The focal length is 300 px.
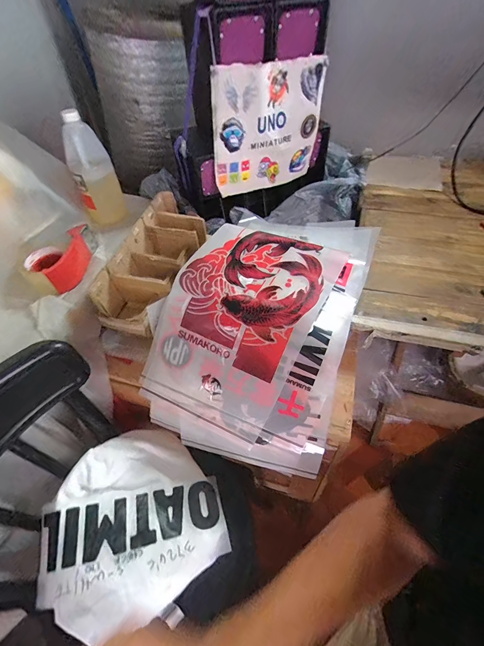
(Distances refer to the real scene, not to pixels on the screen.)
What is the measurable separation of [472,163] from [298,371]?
107.5 centimetres

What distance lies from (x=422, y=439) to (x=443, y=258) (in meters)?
0.684

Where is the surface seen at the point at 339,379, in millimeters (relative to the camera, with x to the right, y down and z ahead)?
(188, 109, 584)

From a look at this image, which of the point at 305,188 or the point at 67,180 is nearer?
the point at 67,180

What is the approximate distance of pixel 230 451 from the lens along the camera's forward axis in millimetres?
582

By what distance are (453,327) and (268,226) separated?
509 millimetres

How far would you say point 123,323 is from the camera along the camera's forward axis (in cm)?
59.6

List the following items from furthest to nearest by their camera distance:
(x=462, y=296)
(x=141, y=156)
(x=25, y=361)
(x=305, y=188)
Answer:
(x=141, y=156) → (x=305, y=188) → (x=462, y=296) → (x=25, y=361)

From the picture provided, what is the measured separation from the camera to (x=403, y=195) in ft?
2.780

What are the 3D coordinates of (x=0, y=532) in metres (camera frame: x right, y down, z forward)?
(-0.403, 0.349, 0.506)

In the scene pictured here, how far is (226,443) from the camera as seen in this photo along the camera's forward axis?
0.576 m

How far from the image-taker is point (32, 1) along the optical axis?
97.7cm

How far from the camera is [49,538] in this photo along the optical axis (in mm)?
512

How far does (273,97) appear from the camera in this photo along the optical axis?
0.675 metres

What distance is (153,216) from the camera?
2.348ft

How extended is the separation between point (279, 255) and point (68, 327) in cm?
42.5

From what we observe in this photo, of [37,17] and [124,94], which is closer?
[124,94]

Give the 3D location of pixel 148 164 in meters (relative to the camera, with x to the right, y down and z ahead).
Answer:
(-0.301, -0.513, 0.979)

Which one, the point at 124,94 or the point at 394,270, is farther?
the point at 124,94

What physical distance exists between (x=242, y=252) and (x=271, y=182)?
343 mm

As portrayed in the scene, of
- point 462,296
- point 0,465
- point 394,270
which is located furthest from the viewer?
point 394,270

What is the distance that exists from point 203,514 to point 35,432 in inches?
13.41

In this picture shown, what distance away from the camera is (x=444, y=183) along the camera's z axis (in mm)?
895
